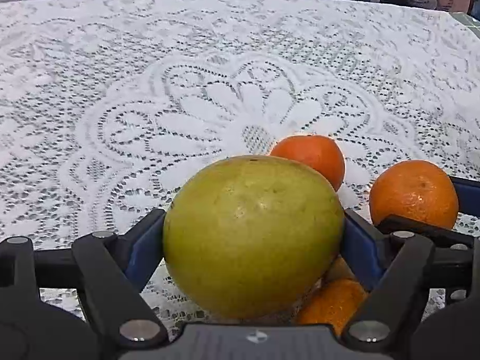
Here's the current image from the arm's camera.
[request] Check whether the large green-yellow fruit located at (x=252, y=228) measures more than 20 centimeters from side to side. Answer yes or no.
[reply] no
